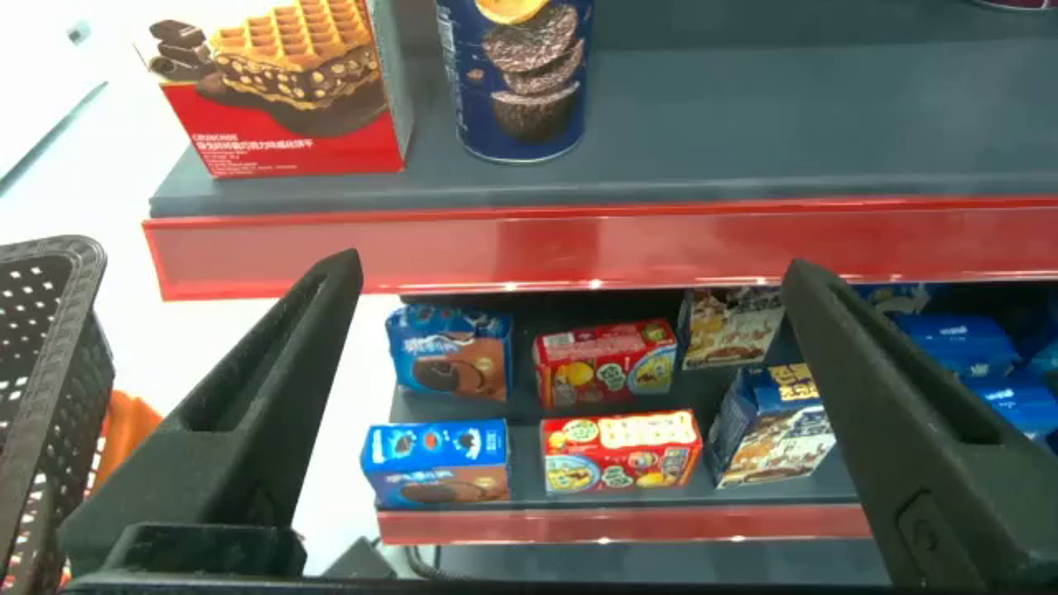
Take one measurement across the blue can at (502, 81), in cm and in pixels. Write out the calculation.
Actual size: about 5.9 cm
Endpoints: (450, 81), (586, 81)
Apparent size = 586 - 450 = 136 px
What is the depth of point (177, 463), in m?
0.073
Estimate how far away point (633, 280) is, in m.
0.259
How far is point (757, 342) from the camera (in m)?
0.607
